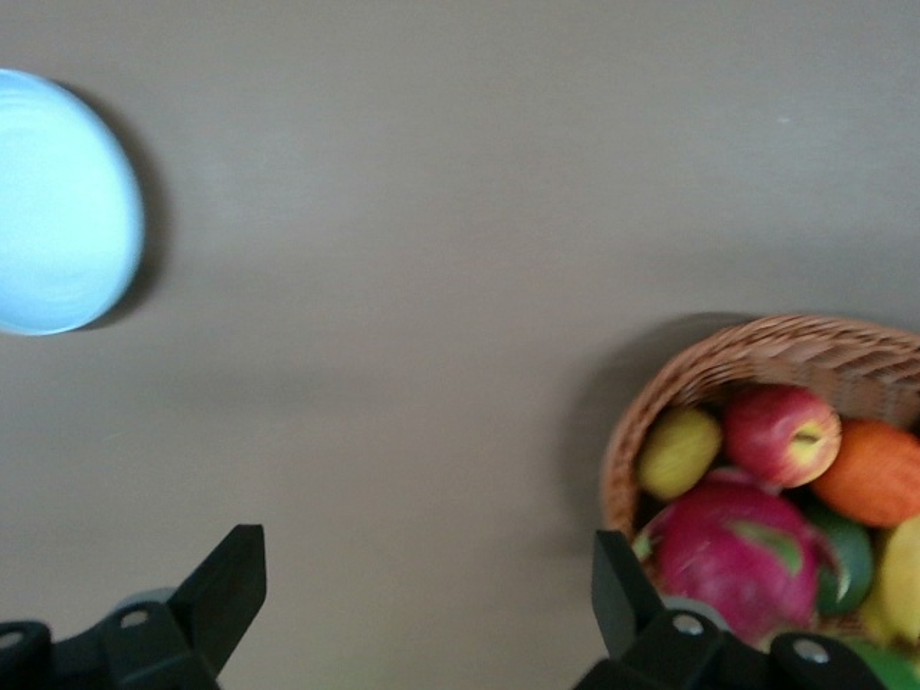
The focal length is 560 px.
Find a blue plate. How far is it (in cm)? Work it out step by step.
Position in the image: (72, 209)
Endpoints: (71, 95), (71, 328)
Apparent size = 328 - 95 = 233 px
True size ≈ 17.8 cm
Distance = focal length · true size / apparent size = 560 · 17.8 / 233 = 42.8 cm
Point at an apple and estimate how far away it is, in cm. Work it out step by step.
Position in the image: (781, 430)
Endpoints: (782, 384), (782, 486)
Apparent size = 486 - 384 = 102 px
True size ≈ 6.9 cm
Distance = focal length · true size / apparent size = 560 · 6.9 / 102 = 37.9 cm
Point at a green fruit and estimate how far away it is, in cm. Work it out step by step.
Position in the image: (676, 459)
Endpoints: (652, 495), (702, 411)
Apparent size = √((702 - 652)² + (495 - 411)²) = 98 px
True size ≈ 6.9 cm
Distance = focal length · true size / apparent size = 560 · 6.9 / 98 = 39.4 cm
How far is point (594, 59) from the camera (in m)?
0.389
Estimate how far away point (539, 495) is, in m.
0.474
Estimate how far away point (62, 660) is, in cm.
9.9
